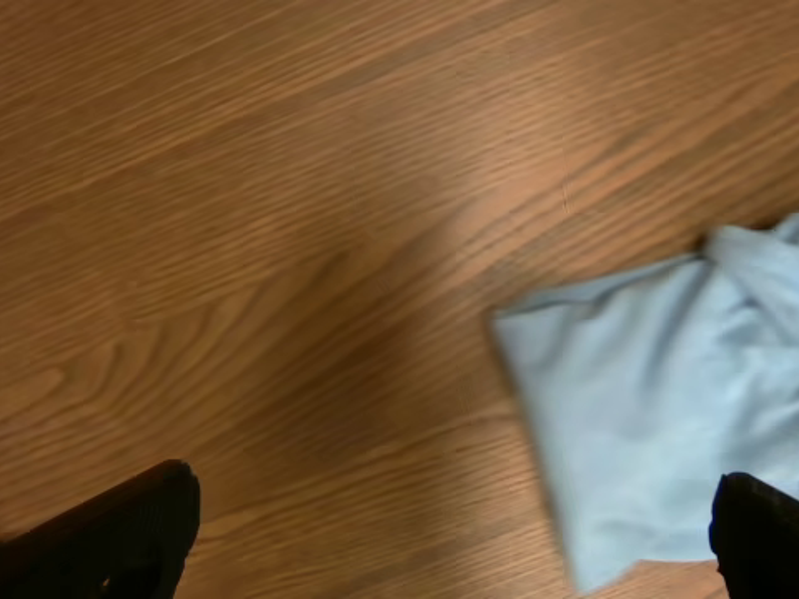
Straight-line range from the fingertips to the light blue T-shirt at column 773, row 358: 11.2 inches.
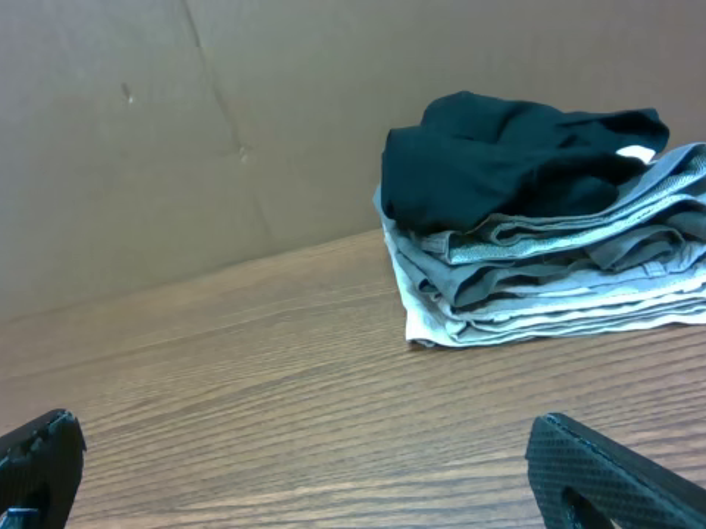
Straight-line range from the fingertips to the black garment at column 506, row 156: 12.6 inches.
